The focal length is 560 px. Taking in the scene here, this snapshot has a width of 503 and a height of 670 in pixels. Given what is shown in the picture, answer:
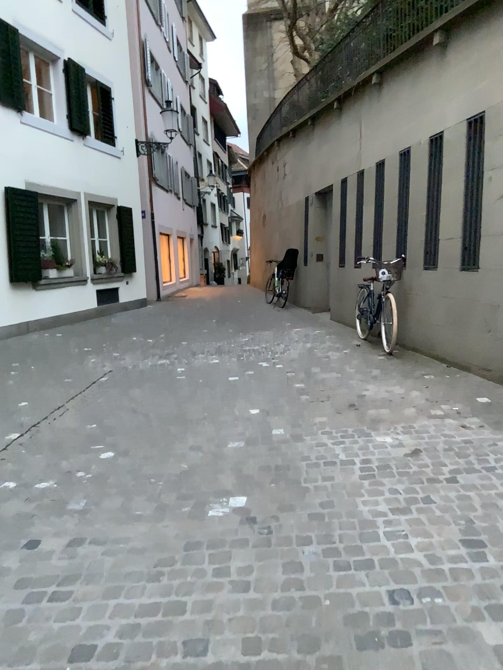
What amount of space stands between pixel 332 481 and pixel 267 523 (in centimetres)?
56

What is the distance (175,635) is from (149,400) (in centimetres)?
311

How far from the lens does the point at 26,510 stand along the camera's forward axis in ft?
9.57

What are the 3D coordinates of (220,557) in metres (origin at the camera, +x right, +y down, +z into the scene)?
(-0.13, 0.97, 2.35)

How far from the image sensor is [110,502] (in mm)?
2941

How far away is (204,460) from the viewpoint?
136 inches

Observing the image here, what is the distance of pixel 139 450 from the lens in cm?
371

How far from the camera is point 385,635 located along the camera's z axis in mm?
1833

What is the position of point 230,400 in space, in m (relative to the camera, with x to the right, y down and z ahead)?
(-0.17, 0.62, 4.76)

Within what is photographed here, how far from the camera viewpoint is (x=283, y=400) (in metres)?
4.64

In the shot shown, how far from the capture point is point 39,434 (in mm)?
4148

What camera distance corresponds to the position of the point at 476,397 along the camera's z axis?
4.21 meters

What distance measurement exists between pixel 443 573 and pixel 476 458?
46.7 inches

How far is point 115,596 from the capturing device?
83.9 inches

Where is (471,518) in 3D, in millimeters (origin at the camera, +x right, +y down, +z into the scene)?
(998, 860, 2512)

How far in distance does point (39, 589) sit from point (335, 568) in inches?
46.4

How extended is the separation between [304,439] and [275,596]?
5.52 ft
